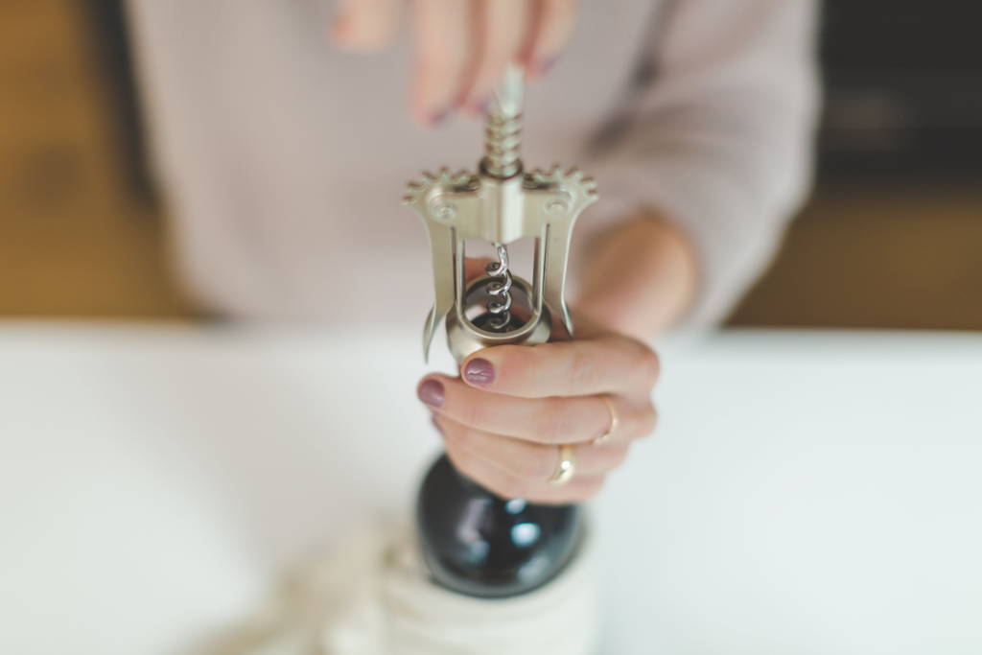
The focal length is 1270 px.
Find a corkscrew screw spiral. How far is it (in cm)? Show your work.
Location: (500, 290)
Edges: (499, 329), (500, 244)
Apparent span = sqrt((500 - 499)^2 + (329 - 244)^2) = 85 px
Physical span: about 3.1 cm
Distance from the camera = focal length * physical span / apparent span = 1270 * 3.1 / 85 = 46.3 cm
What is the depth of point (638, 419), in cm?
51.9
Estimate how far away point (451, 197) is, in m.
0.433
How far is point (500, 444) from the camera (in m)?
0.495
